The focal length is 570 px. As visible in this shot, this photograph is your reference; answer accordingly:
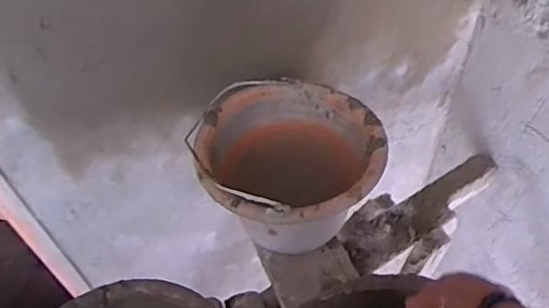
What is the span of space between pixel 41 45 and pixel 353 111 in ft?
1.443

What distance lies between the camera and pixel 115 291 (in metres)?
0.676

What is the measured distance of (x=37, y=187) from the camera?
1.004 metres

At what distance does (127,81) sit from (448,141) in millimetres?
676

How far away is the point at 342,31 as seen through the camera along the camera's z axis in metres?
0.878

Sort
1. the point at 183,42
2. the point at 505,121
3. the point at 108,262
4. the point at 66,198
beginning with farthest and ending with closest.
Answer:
the point at 108,262
the point at 66,198
the point at 505,121
the point at 183,42

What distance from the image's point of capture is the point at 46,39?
0.769 m

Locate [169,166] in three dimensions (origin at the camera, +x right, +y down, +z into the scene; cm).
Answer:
(-19.4, 2.3, 106.1)

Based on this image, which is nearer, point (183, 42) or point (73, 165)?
point (183, 42)

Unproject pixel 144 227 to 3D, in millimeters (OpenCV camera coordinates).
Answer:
(-280, 160, 1239)

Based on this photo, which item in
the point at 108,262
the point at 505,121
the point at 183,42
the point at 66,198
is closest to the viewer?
the point at 183,42

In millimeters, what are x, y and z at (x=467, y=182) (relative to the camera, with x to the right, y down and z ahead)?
(342, 51, 1002)

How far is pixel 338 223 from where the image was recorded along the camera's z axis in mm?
810

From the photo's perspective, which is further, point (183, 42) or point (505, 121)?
point (505, 121)

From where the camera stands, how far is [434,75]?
1.038 metres

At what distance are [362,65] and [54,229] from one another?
27.40 inches

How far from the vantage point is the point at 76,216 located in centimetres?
112.7

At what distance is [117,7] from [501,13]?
1.857ft

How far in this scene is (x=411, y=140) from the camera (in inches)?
47.73

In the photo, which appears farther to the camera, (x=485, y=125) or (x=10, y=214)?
(x=10, y=214)

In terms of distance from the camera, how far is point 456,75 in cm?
105.8

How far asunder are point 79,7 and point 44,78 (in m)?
0.126

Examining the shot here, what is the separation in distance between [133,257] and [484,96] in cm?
83.7
